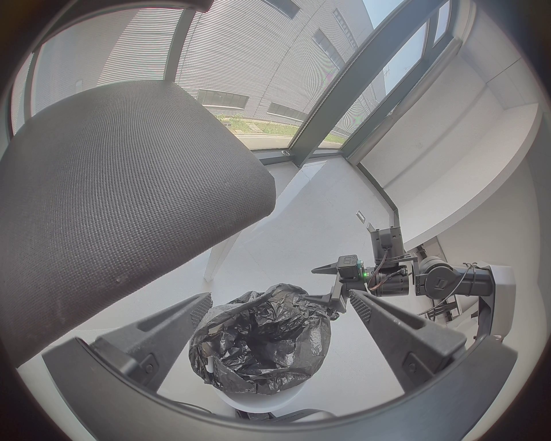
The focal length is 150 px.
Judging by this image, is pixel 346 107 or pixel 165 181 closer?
pixel 165 181

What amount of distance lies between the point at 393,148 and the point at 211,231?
292.0 centimetres

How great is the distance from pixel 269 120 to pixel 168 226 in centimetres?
87.9

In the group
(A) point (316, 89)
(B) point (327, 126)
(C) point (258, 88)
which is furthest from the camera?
(B) point (327, 126)

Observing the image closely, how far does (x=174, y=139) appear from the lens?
0.381 ft

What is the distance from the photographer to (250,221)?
0.132 m

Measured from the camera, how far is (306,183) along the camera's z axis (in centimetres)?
110.9

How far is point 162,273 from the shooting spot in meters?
0.081

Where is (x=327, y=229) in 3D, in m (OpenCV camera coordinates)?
(0.334, 0.057, 0.931)

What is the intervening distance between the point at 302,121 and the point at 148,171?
112.1cm

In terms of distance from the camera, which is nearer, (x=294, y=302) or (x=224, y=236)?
(x=224, y=236)

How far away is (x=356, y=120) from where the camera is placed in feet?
5.365

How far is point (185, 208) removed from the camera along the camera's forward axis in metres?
0.093

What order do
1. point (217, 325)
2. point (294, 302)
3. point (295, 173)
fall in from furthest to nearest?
point (295, 173)
point (294, 302)
point (217, 325)

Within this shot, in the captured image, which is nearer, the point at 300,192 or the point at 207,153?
the point at 207,153

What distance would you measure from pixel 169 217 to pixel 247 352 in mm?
301

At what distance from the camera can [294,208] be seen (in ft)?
2.887

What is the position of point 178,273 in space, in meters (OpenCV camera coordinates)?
(-0.327, 0.174, 0.424)

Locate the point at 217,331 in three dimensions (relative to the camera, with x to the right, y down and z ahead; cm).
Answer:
(-10.0, 18.8, 20.6)

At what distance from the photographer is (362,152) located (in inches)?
80.32

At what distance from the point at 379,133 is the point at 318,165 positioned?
1.406 meters

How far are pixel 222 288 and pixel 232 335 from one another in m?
0.282

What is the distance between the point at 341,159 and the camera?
2.078 meters
